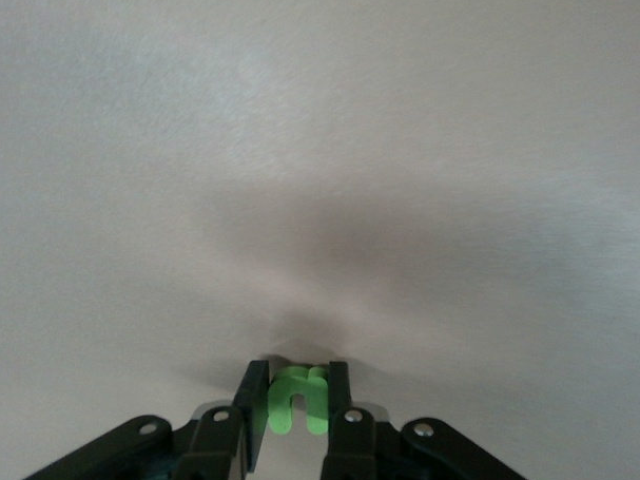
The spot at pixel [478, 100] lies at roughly 142 mm from the camera.
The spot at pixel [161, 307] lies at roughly 163 mm from the camera.
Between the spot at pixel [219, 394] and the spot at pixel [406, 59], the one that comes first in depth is the spot at pixel [406, 59].
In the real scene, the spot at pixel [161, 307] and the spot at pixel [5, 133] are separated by 88 mm, point to point.
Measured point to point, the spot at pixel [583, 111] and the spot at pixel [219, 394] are 174 mm apart.
